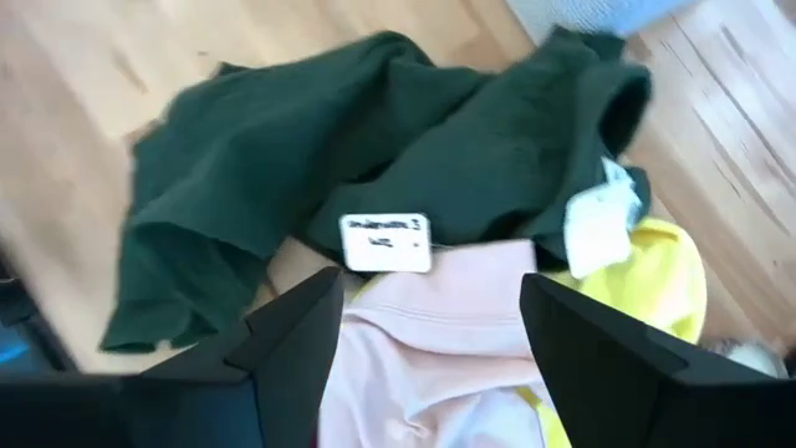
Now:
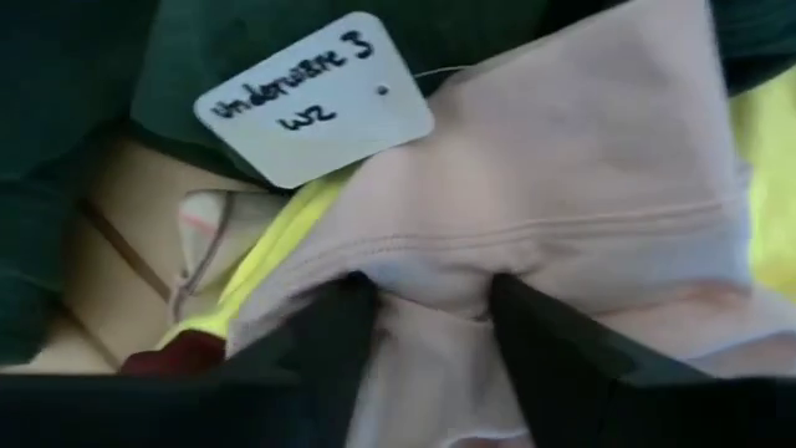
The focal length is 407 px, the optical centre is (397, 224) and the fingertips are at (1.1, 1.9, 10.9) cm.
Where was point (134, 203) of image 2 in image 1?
[282, 268]
